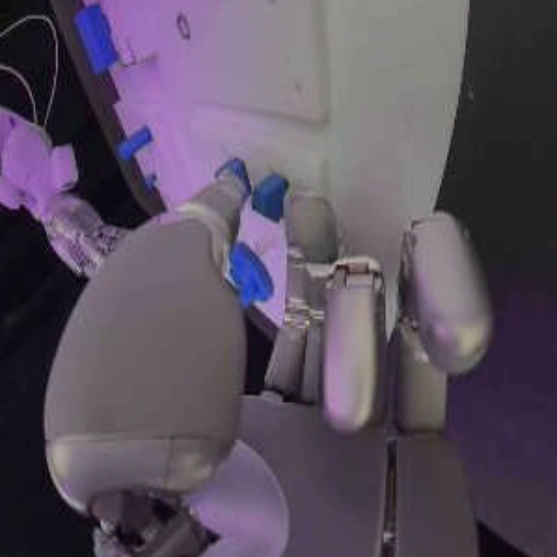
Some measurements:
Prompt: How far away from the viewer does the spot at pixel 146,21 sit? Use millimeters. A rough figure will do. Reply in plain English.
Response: As far as I can tell, the spot at pixel 146,21 is 121 millimeters from the camera.

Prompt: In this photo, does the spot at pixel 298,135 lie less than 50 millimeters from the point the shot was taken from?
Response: no

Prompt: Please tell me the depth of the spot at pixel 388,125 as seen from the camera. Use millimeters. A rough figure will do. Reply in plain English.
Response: The range from the camera to the spot at pixel 388,125 is 84 millimeters.

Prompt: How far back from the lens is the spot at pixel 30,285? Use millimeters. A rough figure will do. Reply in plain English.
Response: The spot at pixel 30,285 is at a depth of 924 millimeters.

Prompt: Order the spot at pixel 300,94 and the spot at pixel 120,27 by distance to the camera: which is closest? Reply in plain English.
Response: In the depth comparison of the spot at pixel 300,94 and the spot at pixel 120,27, the closer one is the spot at pixel 300,94.

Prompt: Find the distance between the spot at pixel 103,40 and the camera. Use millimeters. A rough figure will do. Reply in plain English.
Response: Along the camera's viewing axis, the spot at pixel 103,40 is 169 millimeters out.

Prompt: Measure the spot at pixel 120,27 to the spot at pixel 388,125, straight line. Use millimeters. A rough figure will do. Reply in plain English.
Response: Straight-line distance, the spot at pixel 120,27 to the spot at pixel 388,125: 208 millimeters.

